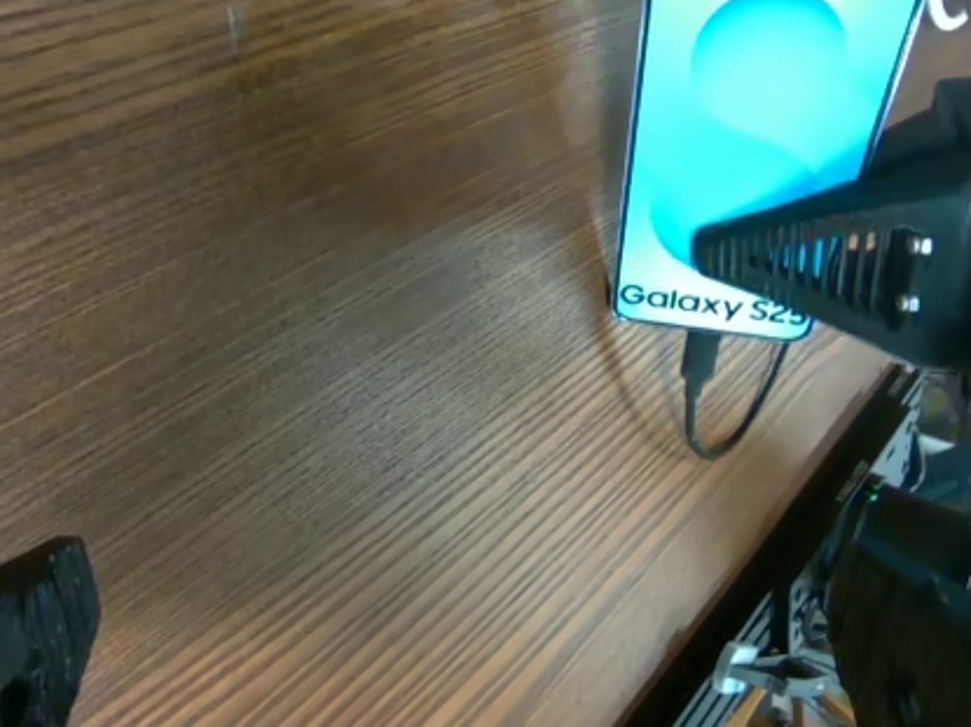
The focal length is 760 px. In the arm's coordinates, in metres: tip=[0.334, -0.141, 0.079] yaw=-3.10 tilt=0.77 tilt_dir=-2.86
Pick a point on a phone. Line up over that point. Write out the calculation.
Phone: pixel (787, 97)
Going straight down, the gripper lands at: (161, 369)
Gap right in the image: about 0.157 m
Gap up in the image: about 0.057 m
Image right, in the arm's axes = (cos(yaw), sin(yaw)) = (cos(-3.10), sin(-3.10)) = (-0.999, -0.042)
Image up, in the arm's axes = (-sin(yaw), cos(yaw)) = (0.042, -0.999)
Move = gap right * image right + gap up * image up = 0.157 * (-0.999, -0.042) + 0.057 * (0.042, -0.999) = (-0.154, -0.064) m
New position = tip + move = (0.334, -0.141) + (-0.154, -0.064) = (0.180, -0.205) m
Length of the move = sqrt((-0.154)^2 + (-0.064)^2) = 0.167 m
Lined up already (within 0.02 m)? 0.167 >= 0.02, so no
